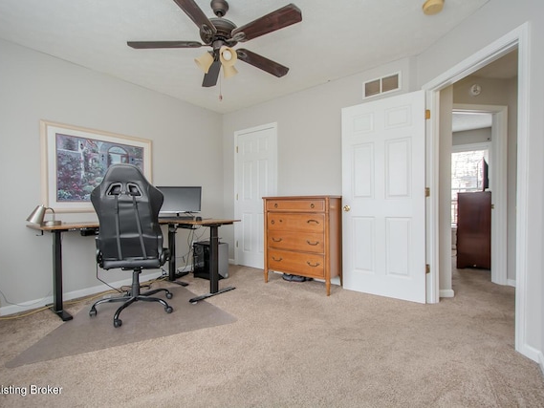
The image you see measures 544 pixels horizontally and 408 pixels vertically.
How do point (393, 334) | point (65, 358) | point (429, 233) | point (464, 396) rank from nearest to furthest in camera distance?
point (464, 396), point (65, 358), point (393, 334), point (429, 233)

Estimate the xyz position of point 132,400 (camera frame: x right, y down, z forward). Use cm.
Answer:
(-70, 99, 129)

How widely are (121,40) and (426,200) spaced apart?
3276 millimetres

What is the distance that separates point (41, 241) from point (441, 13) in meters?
4.13

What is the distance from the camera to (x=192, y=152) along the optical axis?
3.99m

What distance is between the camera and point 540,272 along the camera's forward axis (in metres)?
1.62

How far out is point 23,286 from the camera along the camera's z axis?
2.39m

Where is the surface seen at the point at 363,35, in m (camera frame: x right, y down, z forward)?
(0.84, -1.55, 2.45)

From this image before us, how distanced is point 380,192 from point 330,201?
0.53 meters

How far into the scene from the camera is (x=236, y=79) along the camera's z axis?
127 inches

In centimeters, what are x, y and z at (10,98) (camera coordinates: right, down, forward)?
(-241, -97, 232)

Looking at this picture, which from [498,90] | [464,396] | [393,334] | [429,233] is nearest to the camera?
[464,396]

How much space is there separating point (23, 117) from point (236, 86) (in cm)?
226

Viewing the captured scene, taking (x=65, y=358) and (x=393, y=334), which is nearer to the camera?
(x=65, y=358)

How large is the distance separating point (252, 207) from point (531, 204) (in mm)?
3081

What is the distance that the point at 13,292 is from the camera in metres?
2.34

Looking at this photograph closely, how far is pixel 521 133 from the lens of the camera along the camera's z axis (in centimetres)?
174

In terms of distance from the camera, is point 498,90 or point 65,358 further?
point 498,90

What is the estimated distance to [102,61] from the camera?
272 cm

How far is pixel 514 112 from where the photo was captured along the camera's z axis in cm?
342

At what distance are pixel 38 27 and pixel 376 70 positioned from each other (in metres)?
3.29

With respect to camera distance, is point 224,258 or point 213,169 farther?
point 213,169

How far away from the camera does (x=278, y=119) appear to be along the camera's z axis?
3.86m
